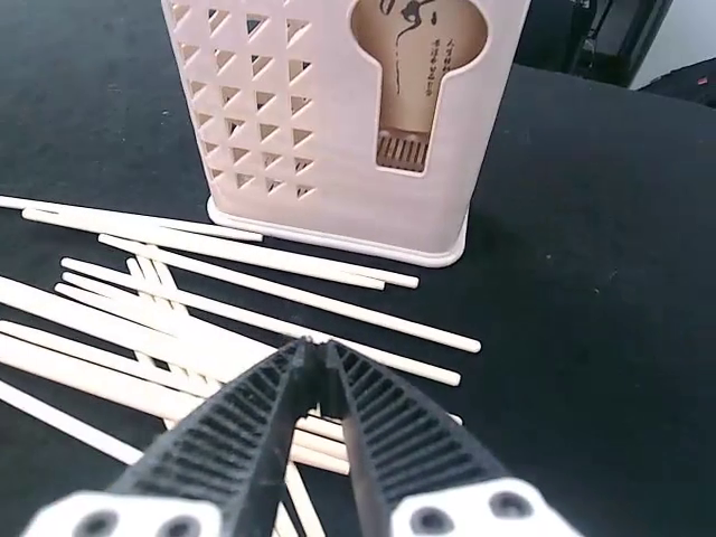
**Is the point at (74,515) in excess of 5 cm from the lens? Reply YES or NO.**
YES

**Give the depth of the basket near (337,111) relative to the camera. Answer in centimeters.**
It's 22.1 cm away.

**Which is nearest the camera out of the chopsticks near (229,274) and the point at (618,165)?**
It looks like the chopsticks near (229,274) is nearer.

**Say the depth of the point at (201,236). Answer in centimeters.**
Somewhere near 25.7 cm.

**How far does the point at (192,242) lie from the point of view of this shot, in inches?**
10.0 in.

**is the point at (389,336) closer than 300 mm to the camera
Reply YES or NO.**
YES

